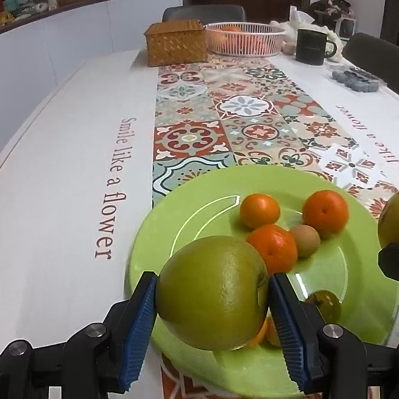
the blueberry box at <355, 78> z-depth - 20.7 in
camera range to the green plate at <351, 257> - 8.3 in
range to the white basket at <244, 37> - 25.9 in
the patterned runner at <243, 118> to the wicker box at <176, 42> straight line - 14.8 in
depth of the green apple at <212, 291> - 3.7 in
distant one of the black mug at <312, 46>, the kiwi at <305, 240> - the black mug
